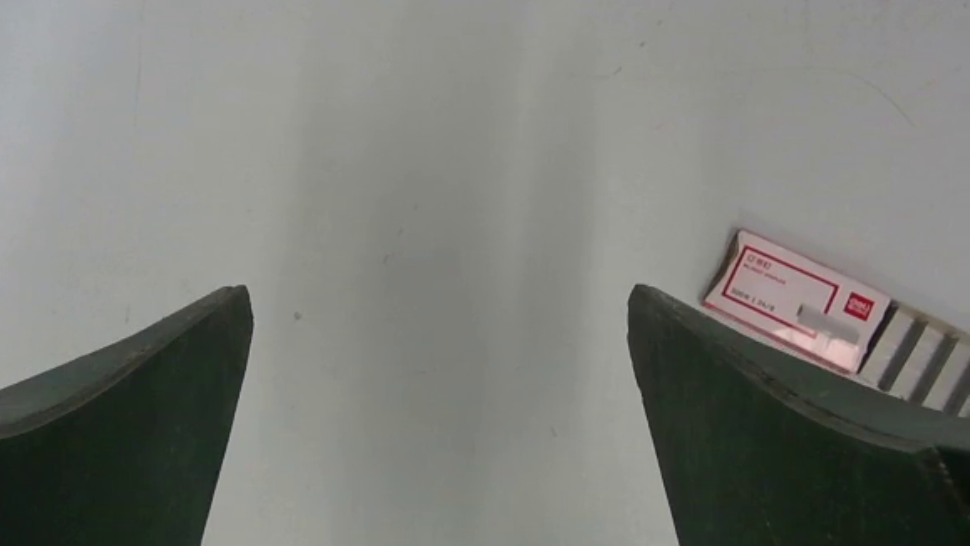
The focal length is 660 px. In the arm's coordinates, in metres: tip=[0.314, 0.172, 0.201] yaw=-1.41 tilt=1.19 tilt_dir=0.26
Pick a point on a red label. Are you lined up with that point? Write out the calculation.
Red label: pixel (856, 307)
Spot straight below the gripper: (527, 366)
Gap right in the picture ≈ 0.148 m
Gap up in the picture ≈ 0.022 m
Picture right, in the arm's axes = (cos(yaw), sin(yaw)) = (cos(-1.41), sin(-1.41)) = (0.160, -0.987)
Picture up, in the arm's axes = (-sin(yaw), cos(yaw)) = (0.987, 0.160)
Move = gap right × picture right + gap up × picture up = 0.148 × (0.160, -0.987) + 0.022 × (0.987, 0.160) = (0.045, -0.143) m
New position = tip + move = (0.314, 0.172) + (0.045, -0.143) = (0.359, 0.029) m
Distance to move = √(0.045² + (-0.143)²) = 0.150 m
Lined up (within 0.02 m)? 0.150 ≥ 0.02, so no
